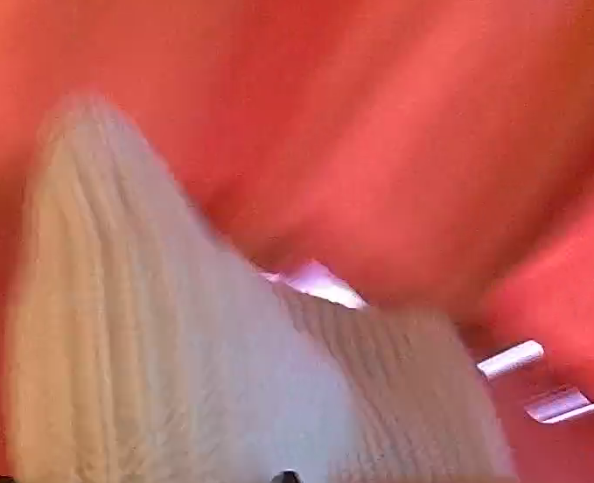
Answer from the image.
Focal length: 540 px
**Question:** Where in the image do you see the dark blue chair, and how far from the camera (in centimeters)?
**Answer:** Dark blue chair not visible

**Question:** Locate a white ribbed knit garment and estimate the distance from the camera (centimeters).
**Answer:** (147, 440), 11.4 cm

